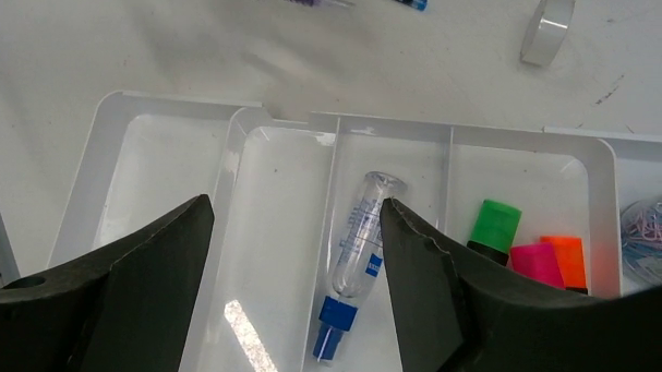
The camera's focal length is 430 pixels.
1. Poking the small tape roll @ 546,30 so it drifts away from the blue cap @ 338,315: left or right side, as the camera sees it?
left
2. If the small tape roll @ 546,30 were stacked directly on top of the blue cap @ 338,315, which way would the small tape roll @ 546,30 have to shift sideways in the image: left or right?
left
